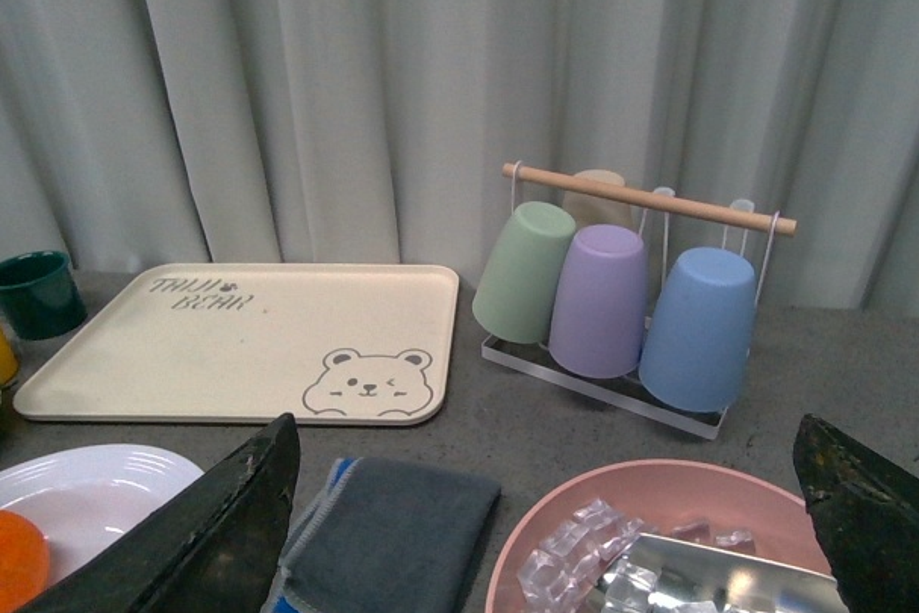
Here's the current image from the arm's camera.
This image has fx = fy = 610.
Query: In the camera's view, would moving the gripper a little to the right bring it sideways nearer to the orange seen at (24, 553)?
[1] yes
[2] no
Result: [2]
Query: Which side edge, left or right, would the orange seen at (24, 553) leave the frame through if it took the longest horizontal path out?
[1] right
[2] left
Result: [1]
